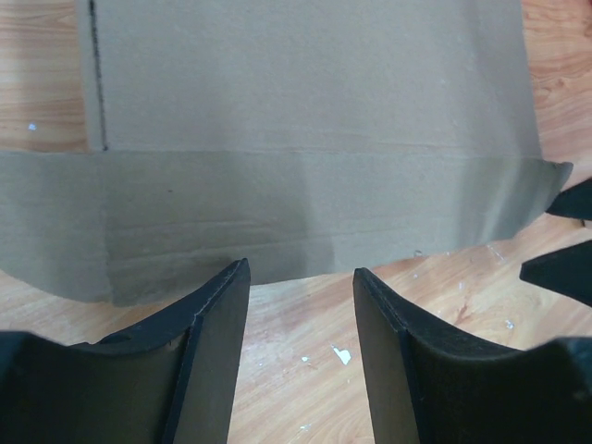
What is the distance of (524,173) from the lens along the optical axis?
27.9 cm

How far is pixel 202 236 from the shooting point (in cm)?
19.4

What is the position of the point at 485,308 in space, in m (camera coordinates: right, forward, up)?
(0.155, 0.302, -0.070)

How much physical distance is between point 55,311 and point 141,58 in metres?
0.128

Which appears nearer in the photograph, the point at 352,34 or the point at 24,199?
the point at 24,199

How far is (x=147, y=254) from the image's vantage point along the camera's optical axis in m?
0.183

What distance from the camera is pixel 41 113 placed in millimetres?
162

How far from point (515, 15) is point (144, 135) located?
1.208ft

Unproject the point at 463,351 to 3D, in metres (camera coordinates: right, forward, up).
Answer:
(0.029, 0.064, -0.023)

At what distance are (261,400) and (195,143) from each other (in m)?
0.147

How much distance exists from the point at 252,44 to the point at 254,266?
0.130 meters

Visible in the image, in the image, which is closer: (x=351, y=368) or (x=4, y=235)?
(x=4, y=235)

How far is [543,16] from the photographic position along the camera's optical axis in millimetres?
381

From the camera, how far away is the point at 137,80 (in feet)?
0.590

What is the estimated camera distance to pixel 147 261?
7.20 inches

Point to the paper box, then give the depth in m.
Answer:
(305, 140), 0.223 m

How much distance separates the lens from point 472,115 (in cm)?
29.8

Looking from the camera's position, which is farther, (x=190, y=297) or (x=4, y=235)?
(x=4, y=235)
